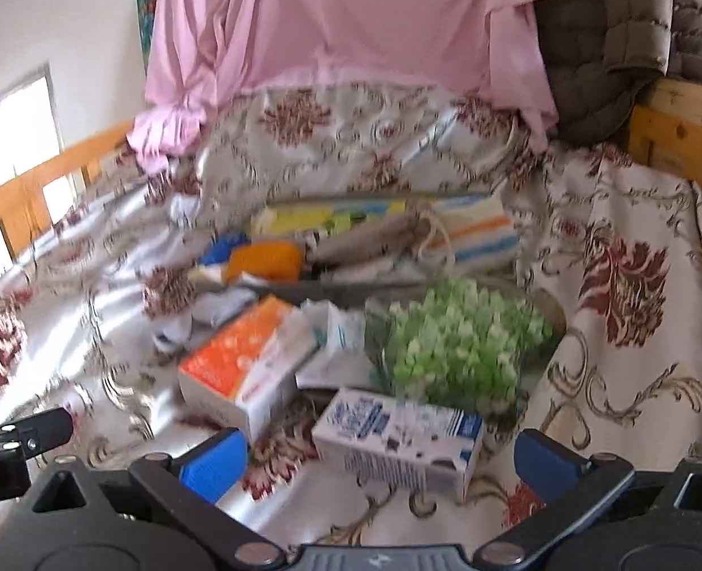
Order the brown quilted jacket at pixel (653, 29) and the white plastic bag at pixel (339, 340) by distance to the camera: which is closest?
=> Going with the white plastic bag.
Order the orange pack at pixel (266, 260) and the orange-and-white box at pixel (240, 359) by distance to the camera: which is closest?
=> Going with the orange-and-white box.
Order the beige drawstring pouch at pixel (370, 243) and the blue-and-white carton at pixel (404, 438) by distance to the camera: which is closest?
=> Going with the blue-and-white carton.
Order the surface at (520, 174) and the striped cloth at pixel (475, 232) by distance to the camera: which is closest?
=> Going with the striped cloth at pixel (475, 232).
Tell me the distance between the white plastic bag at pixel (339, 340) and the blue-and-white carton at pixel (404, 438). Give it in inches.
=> The distance is about 4in.
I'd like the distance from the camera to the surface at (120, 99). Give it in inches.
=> It's about 47in away.
